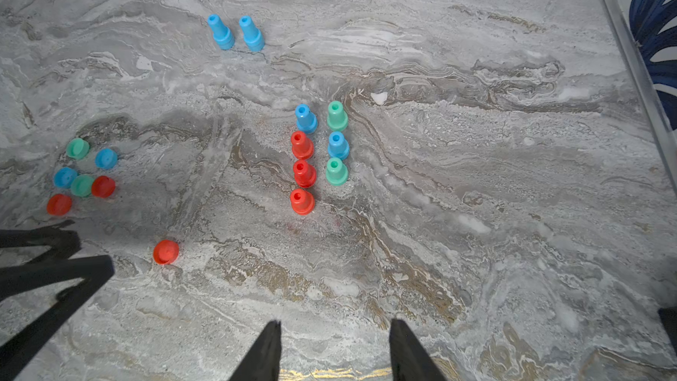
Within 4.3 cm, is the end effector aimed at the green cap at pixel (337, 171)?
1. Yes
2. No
1. Yes
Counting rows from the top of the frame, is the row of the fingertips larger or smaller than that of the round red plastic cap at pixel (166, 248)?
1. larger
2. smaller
1. larger
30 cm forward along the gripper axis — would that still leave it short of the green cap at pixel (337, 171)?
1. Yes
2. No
2. No
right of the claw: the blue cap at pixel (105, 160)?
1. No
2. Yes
1. No
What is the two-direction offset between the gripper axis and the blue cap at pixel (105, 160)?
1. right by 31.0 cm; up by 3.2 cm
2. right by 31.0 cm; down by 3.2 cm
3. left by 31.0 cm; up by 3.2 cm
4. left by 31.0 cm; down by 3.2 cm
4. left by 31.0 cm; down by 3.2 cm
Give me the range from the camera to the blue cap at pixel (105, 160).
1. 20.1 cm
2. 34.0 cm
2. 34.0 cm
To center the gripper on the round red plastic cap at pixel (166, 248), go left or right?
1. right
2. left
2. left
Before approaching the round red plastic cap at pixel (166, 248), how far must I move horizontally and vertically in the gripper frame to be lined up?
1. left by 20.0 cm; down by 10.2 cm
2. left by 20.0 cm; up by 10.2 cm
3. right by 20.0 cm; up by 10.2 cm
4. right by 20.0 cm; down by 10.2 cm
1. left by 20.0 cm; down by 10.2 cm
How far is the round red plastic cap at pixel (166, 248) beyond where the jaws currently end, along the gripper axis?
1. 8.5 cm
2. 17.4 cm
2. 17.4 cm
